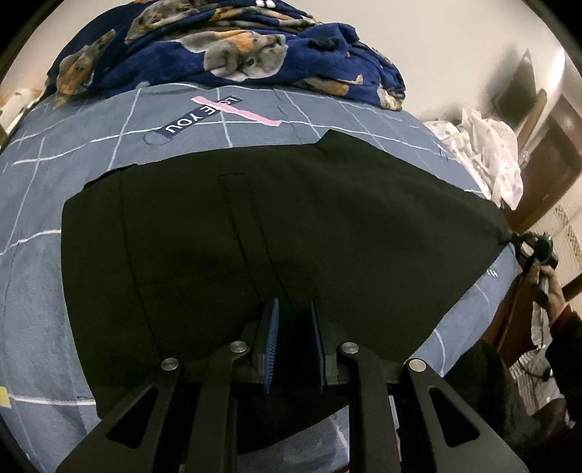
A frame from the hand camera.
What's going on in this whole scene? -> A piece of black clothing is laid out across a bed, and a gripper's dark jaws reach in from the bottom of the view. At the right edge, a hand holds another dark device near the far end of the garment. A dark blue patterned fabric lies at the back of the bed, and a crumpled white cloth is near the far corner.
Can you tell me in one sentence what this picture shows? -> A black garment is spread out on a bed with a blue-grey lined cover, with the dark jaws of a gripper in front of it.
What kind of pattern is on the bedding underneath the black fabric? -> Pale lines on blue-grey
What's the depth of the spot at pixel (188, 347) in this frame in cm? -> About 10.0 cm.
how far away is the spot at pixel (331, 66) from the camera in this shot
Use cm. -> About 32.5 cm.
